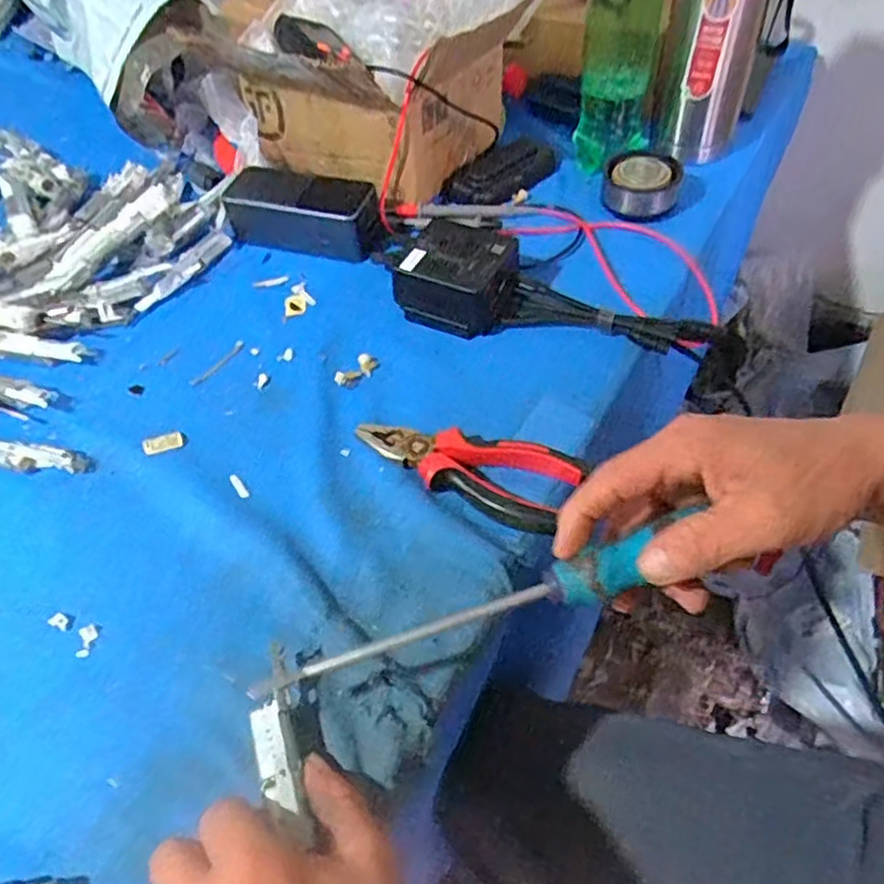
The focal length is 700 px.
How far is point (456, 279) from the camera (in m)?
0.52
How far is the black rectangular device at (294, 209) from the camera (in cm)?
61.7
